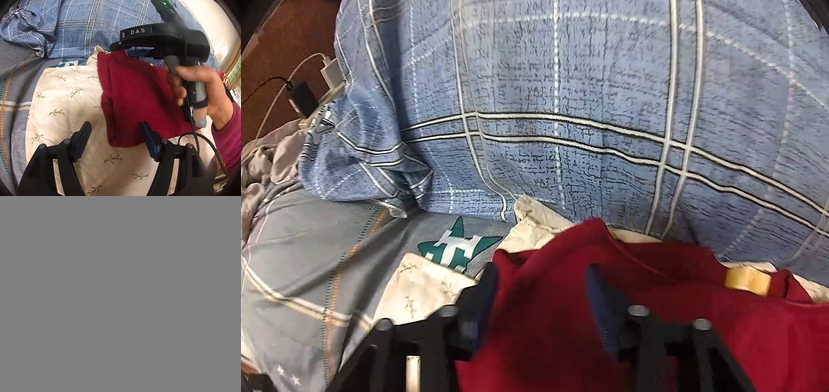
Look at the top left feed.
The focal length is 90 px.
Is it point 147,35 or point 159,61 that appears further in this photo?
point 159,61

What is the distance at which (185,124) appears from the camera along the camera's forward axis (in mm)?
166

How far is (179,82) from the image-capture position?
10.9 centimetres

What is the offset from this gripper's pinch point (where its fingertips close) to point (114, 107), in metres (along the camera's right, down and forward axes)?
(-0.002, -0.023, 0.003)

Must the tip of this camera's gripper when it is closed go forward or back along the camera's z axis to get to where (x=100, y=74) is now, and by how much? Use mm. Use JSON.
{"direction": "forward", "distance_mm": 49}

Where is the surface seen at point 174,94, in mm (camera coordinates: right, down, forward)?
(87, -6, 119)

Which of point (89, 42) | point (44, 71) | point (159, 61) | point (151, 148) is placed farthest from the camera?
point (159, 61)

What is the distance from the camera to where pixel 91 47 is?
0.24 m

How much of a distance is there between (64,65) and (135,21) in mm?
249

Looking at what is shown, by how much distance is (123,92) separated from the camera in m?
0.15

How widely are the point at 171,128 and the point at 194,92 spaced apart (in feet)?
0.28

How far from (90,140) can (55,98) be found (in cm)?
8.9

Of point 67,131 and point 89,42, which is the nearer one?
point 67,131

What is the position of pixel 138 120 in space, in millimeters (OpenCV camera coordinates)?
(34, 33, 137)

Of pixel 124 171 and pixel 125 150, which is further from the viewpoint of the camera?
pixel 125 150

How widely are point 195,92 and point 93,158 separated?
0.528 ft

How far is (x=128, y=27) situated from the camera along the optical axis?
0.722ft

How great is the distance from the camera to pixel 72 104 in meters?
0.13

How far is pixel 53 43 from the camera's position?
189 mm

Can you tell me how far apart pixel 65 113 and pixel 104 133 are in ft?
0.21

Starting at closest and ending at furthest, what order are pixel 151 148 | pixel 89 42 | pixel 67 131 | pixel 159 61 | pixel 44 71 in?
pixel 151 148
pixel 67 131
pixel 44 71
pixel 89 42
pixel 159 61

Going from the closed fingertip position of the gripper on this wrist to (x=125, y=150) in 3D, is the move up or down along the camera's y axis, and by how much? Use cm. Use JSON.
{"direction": "down", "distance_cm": 3.8}

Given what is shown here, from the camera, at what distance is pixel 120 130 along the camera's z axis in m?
0.12

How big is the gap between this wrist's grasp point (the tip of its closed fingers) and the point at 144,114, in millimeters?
50

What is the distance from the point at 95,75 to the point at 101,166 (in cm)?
16.6

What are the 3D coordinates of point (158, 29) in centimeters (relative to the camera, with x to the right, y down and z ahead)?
(4.9, -7.9, 7.7)

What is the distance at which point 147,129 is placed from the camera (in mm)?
97
